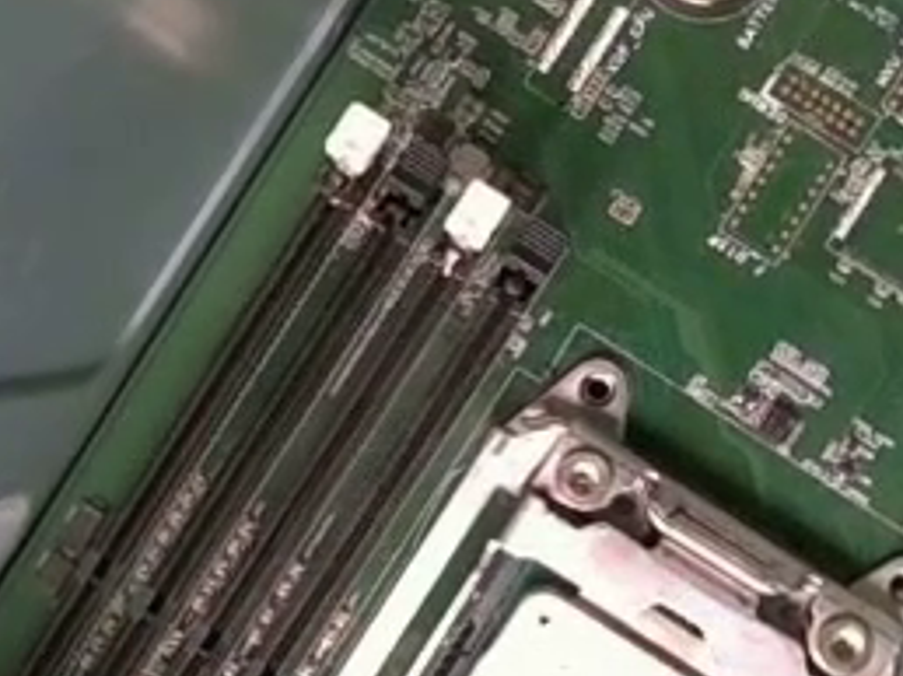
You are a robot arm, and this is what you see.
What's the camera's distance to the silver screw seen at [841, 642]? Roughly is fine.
~206 mm
